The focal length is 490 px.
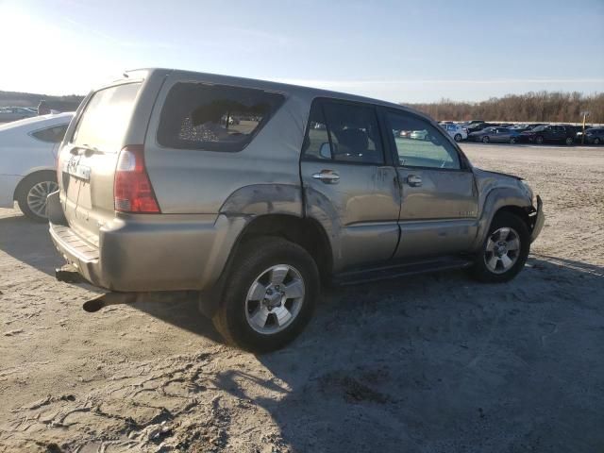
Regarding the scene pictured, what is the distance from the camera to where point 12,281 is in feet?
16.1

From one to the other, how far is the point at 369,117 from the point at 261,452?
2898mm

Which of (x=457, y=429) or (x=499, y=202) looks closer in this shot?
(x=457, y=429)

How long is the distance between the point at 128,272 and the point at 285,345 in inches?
53.2

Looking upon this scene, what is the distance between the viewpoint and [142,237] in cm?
305

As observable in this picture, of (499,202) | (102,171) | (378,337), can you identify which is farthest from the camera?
(499,202)

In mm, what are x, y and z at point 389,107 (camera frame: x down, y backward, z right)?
(-1105, -4543, 808)

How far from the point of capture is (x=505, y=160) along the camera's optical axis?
22562 mm

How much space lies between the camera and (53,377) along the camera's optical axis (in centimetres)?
323

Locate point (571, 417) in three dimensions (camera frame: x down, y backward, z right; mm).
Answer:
(1172, -3010, 1652)

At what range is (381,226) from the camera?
14.0 feet

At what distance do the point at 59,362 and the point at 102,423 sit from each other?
88 cm

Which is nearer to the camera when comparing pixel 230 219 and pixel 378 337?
pixel 230 219

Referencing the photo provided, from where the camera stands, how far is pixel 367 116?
4340 millimetres

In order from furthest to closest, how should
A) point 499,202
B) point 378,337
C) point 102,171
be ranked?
point 499,202, point 378,337, point 102,171

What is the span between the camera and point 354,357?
12.1ft

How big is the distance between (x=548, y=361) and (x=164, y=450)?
2.83 meters

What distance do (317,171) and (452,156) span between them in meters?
1.83

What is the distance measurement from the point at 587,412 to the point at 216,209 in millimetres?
2683

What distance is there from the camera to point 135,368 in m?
3.39

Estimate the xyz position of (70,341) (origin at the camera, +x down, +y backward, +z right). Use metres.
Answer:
(0.88, -3.76, -1.77)

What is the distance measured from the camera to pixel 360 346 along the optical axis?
3.85 m

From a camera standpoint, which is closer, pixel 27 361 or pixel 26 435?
pixel 26 435
